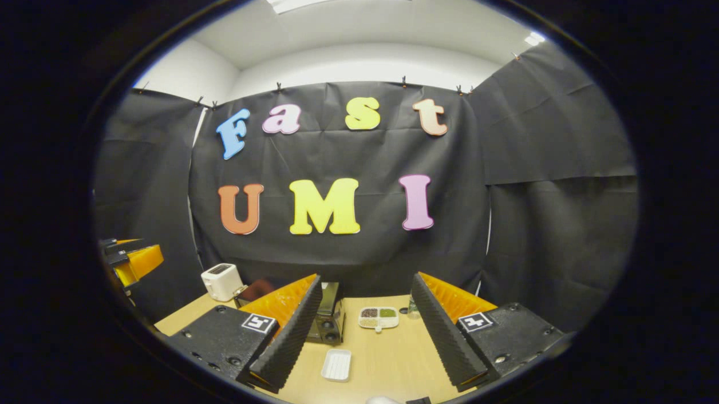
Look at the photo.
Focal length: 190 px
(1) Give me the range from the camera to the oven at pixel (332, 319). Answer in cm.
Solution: Maybe 41.5cm.
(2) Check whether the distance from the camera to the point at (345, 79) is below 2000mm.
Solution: yes
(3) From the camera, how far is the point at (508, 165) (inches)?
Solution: Somewhere near 27.4in.
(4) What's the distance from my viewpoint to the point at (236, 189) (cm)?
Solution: Maybe 87.7cm.
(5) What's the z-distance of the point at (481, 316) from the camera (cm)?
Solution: Estimated at 6.0cm.
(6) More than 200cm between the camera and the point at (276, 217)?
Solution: no
